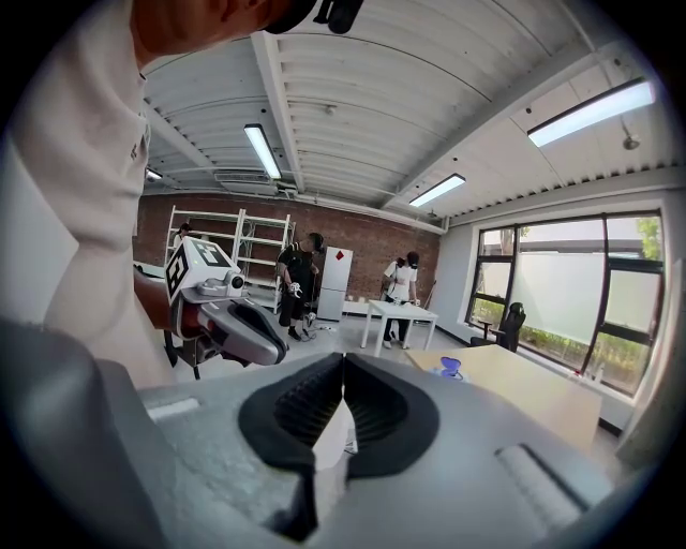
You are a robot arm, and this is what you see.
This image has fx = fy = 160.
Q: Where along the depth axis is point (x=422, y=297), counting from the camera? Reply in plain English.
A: Estimated at 4.14 m.
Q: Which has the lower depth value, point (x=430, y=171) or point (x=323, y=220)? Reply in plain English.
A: I'd say point (x=430, y=171).
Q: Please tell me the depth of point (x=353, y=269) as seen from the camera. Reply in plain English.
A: The depth is 3.88 m.
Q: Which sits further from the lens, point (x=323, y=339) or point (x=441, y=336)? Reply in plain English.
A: Point (x=441, y=336) sits farther back.
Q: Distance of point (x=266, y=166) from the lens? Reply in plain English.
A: About 1.97 m from the camera.
